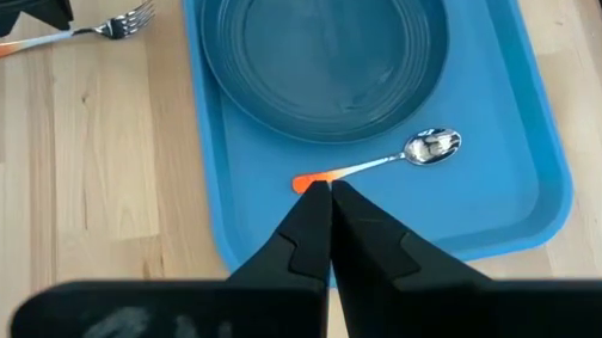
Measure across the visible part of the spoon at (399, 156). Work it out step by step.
Actual span: about 17.4 cm
Edges: (295, 191), (459, 136)
Span in pixels = sqrt((459 - 295)^2 + (191 - 136)^2) = 173 px
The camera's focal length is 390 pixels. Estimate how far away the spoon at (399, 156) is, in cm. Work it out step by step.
Depth = focal length * actual span / span in pixels = 390 * 17.4 / 173 = 39.2 cm
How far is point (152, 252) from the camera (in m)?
0.358
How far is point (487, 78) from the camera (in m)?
0.419
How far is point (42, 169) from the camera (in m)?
0.366
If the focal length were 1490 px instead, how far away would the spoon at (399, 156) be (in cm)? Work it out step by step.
Depth = focal length * actual span / span in pixels = 1490 * 17.4 / 173 = 149.9 cm
